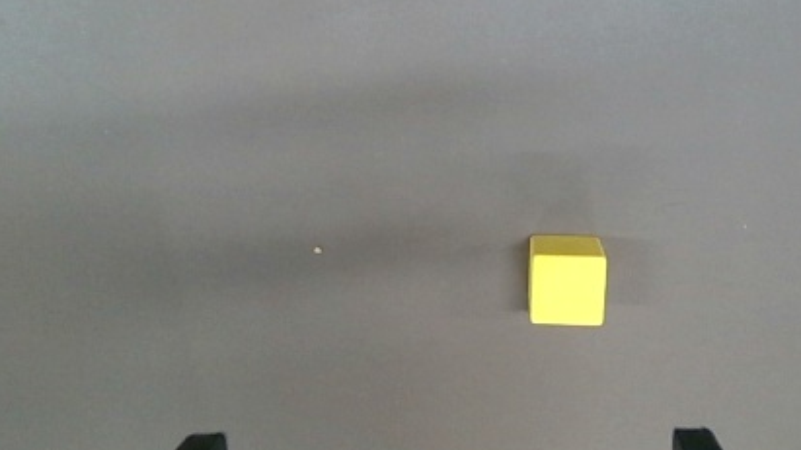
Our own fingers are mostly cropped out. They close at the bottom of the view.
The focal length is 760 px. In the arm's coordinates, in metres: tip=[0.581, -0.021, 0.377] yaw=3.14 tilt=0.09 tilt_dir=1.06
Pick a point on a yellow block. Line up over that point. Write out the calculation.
Yellow block: pixel (568, 263)
Spot straight below the gripper: (504, 151)
Error right in the image: about 0.043 m
Error up in the image: about -0.070 m
Image right, in the arm's axes = (cos(yaw), sin(yaw)) = (cos(3.14), sin(3.14)) = (-1.000, 0.002)
Image up, in the arm's axes = (-sin(yaw), cos(yaw)) = (-0.002, -1.000)
Move = error right * image right + error up * image up = 0.043 * (-1.000, 0.002) + (-0.070) * (-0.002, -1.000) = (-0.043, 0.070) m
Goal = tip + move = (0.581, -0.021) + (-0.043, 0.070) = (0.538, 0.049) m
Length of the move = sqrt((-0.043)^2 + 0.070^2) = 0.082 m
Lined up before moving (within 0.02 m)? 0.082 >= 0.02, so no
